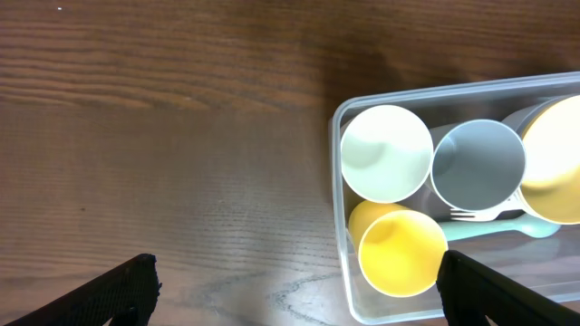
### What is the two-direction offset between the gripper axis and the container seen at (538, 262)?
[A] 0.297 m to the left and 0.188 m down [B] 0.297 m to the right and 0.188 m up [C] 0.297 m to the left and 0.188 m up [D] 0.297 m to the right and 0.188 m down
D

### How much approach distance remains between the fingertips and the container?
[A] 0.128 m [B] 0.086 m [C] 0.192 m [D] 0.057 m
C

